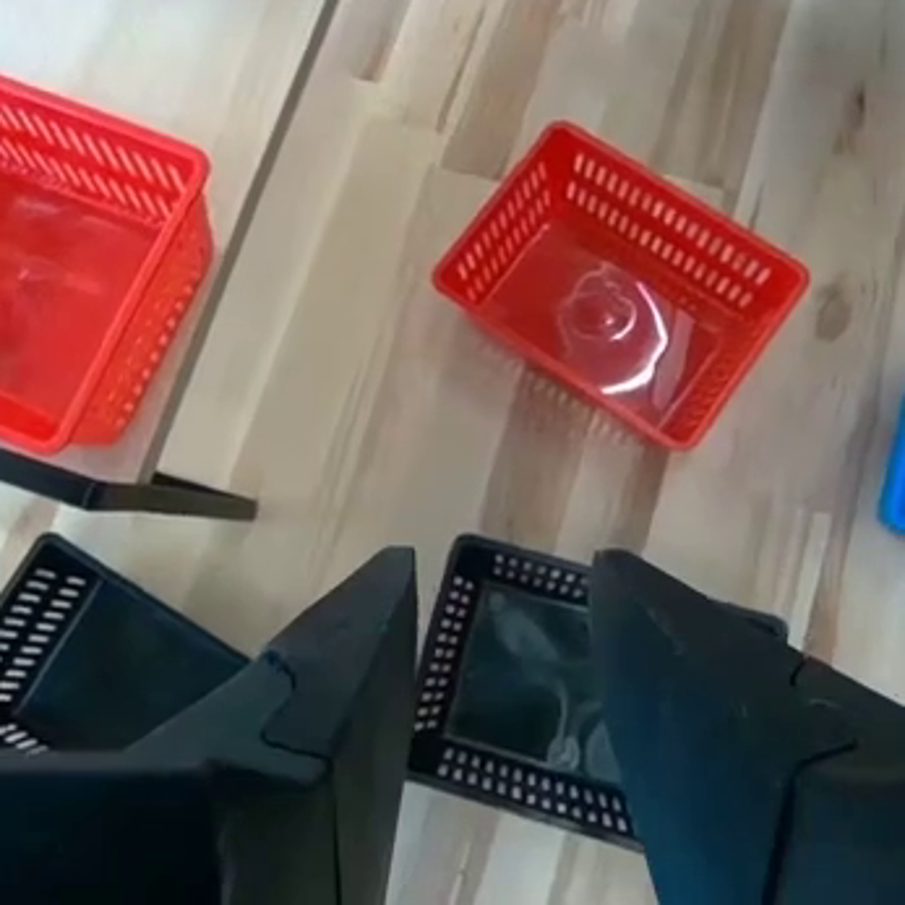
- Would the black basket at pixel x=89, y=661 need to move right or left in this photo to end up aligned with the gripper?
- right
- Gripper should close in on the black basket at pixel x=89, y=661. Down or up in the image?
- down
